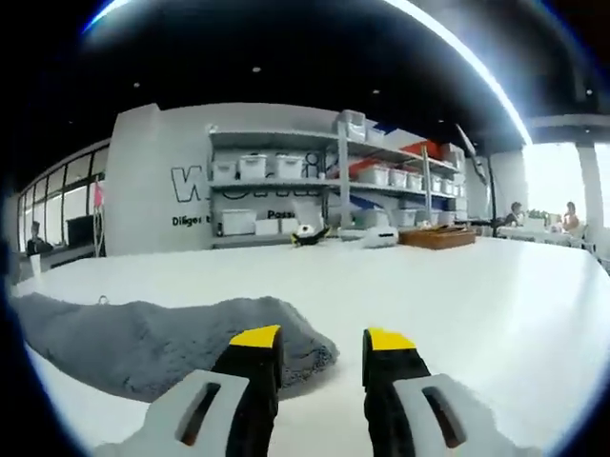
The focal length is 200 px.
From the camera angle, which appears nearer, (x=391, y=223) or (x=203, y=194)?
(x=203, y=194)

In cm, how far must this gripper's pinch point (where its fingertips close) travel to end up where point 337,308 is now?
15.1

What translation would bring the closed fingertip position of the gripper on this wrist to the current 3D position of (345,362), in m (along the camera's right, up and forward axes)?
(0.015, -0.057, 0.028)

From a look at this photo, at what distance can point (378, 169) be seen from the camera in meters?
2.479

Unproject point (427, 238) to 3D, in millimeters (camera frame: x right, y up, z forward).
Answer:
(435, -1, 708)

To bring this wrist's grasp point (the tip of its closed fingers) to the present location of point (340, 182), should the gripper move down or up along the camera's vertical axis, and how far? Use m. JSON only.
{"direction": "up", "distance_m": 0.677}

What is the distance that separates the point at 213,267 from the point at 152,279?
0.615 ft

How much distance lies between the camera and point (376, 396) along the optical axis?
0.060 m

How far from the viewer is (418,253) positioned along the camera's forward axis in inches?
24.35

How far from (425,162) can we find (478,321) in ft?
10.605

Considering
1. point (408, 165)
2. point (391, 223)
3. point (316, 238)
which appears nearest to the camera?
point (316, 238)

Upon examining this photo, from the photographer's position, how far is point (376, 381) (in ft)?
0.211

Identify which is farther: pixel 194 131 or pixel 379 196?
pixel 379 196

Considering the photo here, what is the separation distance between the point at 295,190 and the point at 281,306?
253.7 cm

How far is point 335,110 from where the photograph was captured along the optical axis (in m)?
2.824

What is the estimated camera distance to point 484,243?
28.65 inches

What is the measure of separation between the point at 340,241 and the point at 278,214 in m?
1.758

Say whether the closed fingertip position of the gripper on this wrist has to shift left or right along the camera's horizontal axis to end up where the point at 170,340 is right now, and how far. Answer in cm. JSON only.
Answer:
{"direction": "left", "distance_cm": 16.2}

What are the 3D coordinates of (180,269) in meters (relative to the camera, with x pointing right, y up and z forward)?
(-0.388, -0.091, 0.478)

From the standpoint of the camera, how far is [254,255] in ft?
2.250

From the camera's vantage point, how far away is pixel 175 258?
643mm

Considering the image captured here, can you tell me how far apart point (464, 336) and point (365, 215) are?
2747mm

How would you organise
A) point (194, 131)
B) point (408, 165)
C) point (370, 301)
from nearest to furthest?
point (370, 301) → point (194, 131) → point (408, 165)

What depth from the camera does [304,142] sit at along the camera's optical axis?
2316 mm

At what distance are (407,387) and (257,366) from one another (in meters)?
0.063

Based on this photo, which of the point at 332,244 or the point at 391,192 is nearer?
the point at 332,244

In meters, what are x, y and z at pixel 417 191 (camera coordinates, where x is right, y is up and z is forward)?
(1.539, 0.705, 2.733)
